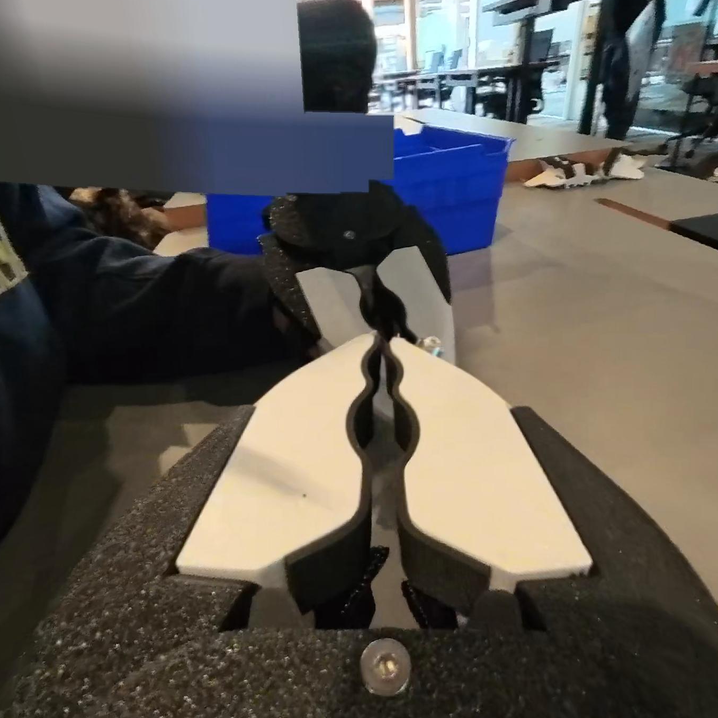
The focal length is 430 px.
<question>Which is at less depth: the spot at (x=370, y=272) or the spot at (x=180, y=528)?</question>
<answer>The spot at (x=180, y=528)</answer>
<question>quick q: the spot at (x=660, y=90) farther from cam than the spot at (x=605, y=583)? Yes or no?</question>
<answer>Yes</answer>
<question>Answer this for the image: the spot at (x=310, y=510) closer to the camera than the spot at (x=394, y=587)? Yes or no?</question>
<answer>Yes</answer>
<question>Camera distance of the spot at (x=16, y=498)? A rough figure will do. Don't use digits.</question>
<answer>Twenty-three centimetres</answer>
